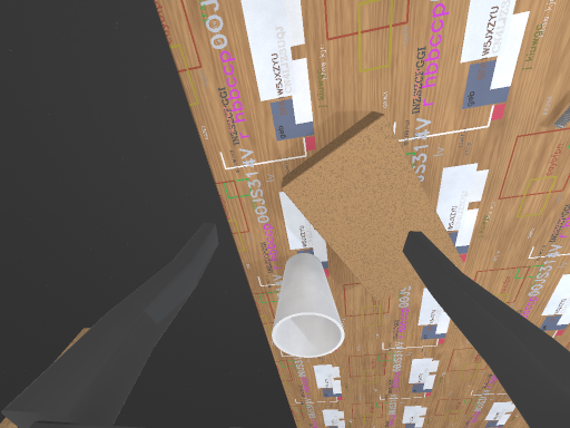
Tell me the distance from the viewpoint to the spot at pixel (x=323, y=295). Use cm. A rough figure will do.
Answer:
22 cm
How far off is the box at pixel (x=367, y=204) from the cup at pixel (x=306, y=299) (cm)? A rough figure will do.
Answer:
11 cm
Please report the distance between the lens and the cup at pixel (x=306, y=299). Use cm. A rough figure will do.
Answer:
22 cm
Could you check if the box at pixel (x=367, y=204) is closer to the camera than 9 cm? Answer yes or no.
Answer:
no
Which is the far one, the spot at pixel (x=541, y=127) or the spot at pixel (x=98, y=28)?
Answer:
the spot at pixel (x=98, y=28)
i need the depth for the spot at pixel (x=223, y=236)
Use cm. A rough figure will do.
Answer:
139 cm
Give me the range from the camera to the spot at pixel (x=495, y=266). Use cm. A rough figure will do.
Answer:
29 cm
